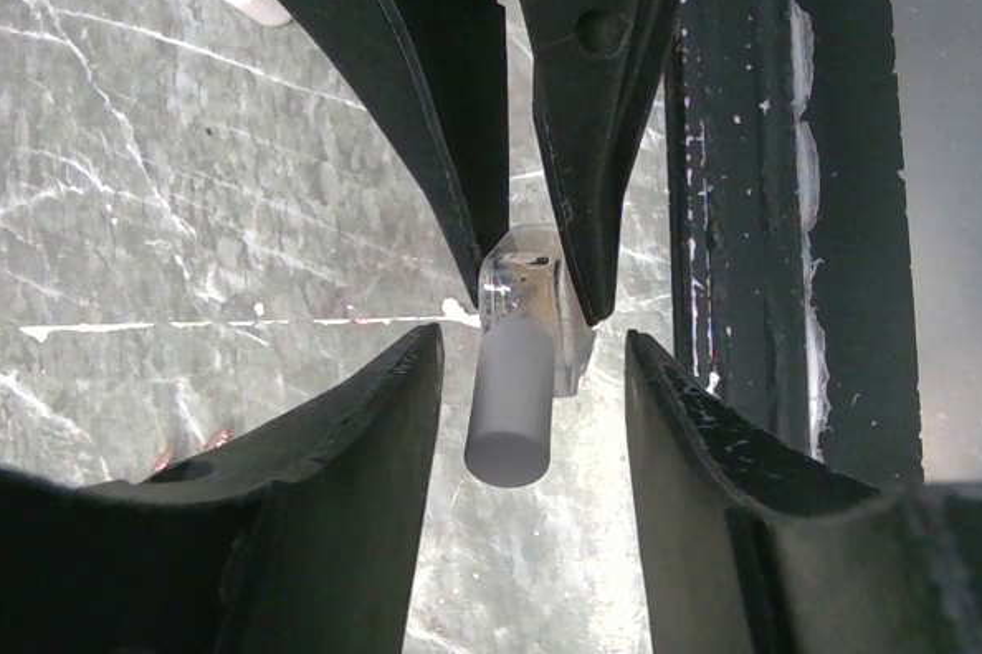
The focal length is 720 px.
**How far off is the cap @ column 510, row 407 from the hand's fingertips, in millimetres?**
Distance is 26mm.

